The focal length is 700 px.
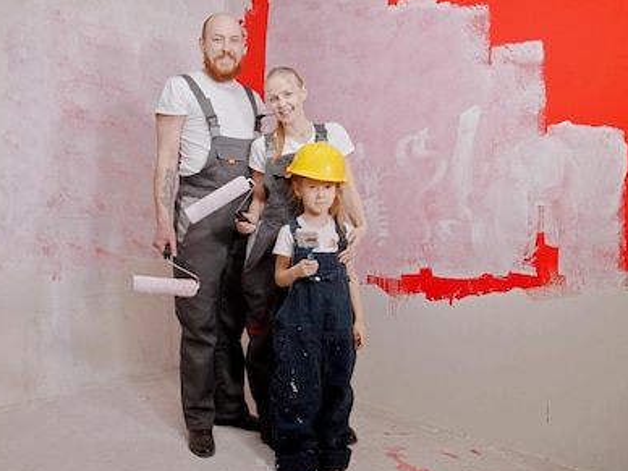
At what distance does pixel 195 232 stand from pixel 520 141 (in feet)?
3.56

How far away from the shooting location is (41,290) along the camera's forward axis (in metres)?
2.71

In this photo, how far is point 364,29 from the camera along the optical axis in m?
2.67

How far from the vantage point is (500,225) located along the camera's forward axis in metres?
2.34

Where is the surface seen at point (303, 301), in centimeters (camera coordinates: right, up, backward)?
(-3, -19, -202)

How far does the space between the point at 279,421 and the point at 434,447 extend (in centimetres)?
62

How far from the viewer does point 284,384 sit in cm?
204

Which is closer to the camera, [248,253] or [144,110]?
[248,253]

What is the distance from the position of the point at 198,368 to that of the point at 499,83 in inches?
53.6

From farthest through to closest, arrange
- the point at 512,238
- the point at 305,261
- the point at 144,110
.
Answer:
the point at 144,110 → the point at 512,238 → the point at 305,261

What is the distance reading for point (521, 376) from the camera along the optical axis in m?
2.32

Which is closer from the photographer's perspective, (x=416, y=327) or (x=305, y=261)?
(x=305, y=261)

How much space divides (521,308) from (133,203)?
1650mm

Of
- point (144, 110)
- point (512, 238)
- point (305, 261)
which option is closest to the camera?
point (305, 261)

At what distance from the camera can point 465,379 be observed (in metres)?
2.46

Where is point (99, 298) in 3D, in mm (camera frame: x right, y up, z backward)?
(-912, -269, -2902)

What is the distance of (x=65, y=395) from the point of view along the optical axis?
2.78 meters

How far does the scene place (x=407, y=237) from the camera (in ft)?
8.49

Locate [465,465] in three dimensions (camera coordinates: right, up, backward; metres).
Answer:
(0.47, -0.72, -2.23)

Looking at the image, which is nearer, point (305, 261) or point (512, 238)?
point (305, 261)

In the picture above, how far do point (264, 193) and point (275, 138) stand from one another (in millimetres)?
180

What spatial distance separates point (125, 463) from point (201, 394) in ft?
1.08

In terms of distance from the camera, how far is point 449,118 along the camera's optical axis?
244cm
